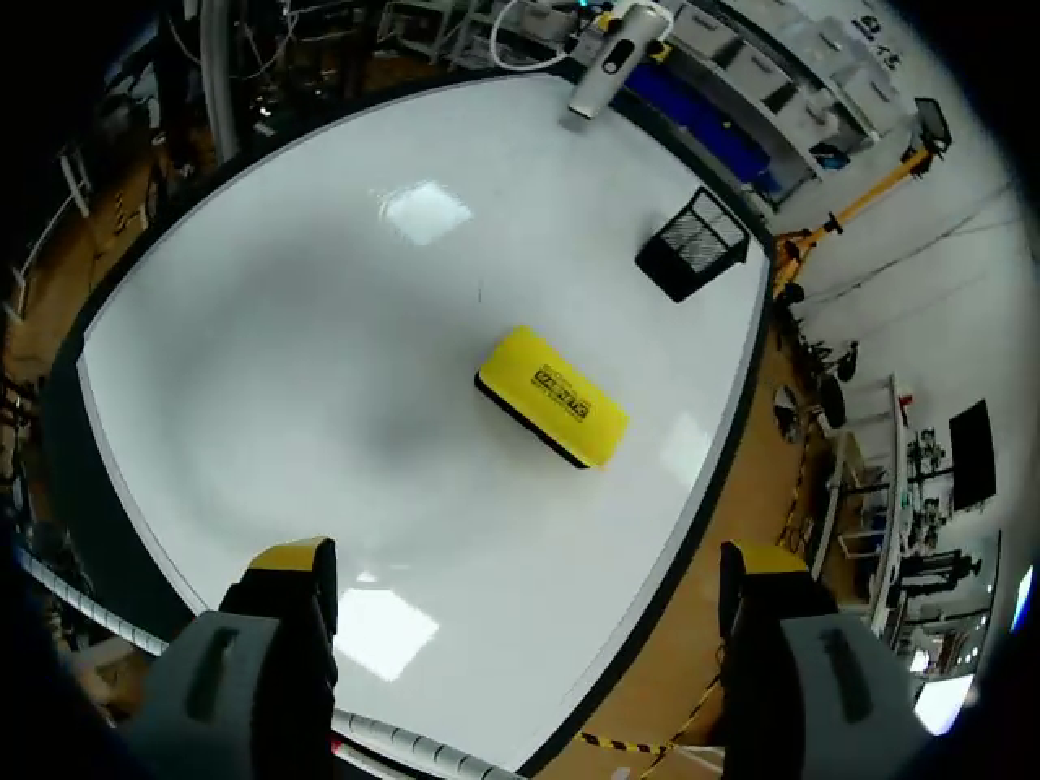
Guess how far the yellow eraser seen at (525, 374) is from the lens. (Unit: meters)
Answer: Around 0.230 meters.
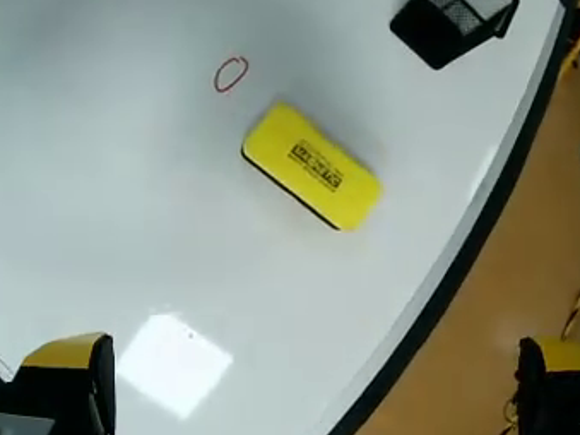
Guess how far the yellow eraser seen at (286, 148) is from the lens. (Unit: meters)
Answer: Around 0.271 meters.
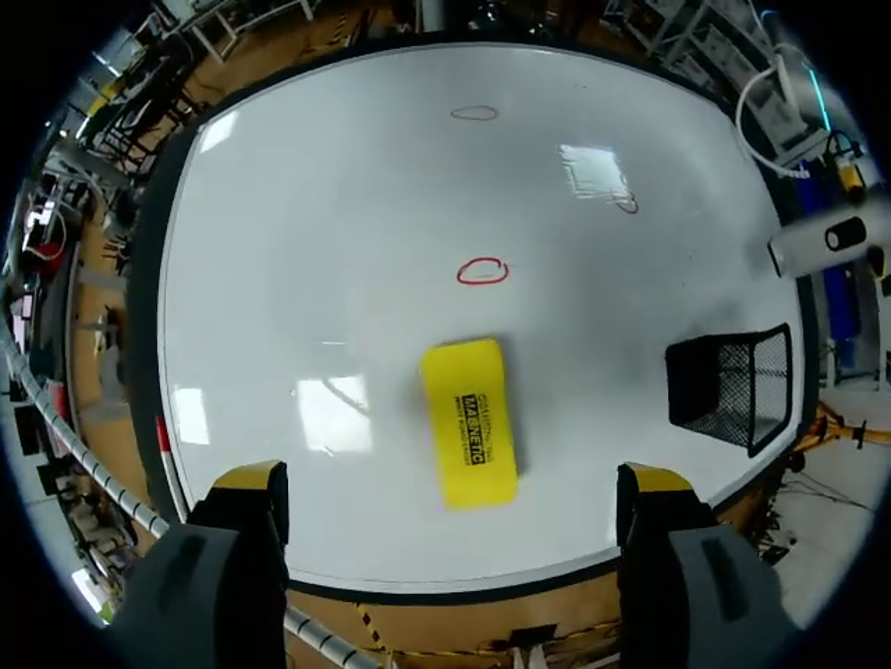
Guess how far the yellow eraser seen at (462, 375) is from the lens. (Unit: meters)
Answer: Around 0.176 meters.
